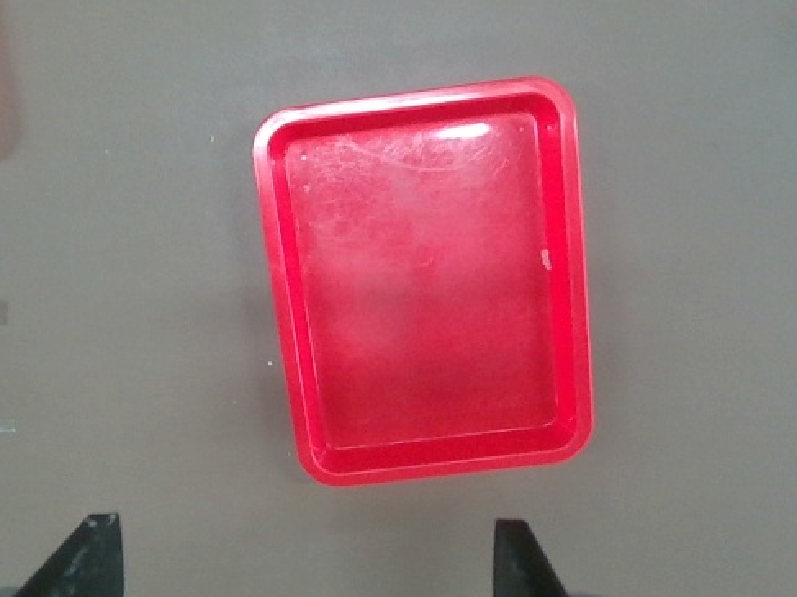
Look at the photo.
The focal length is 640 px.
Side offset from my fingertips to the plain red rectangular tray located at 423,210?
Answer: Right 73 mm
How far is the plain red rectangular tray located at 423,210 beyond where the jaws currently end, along the gripper axis?
Answer: About 399 mm
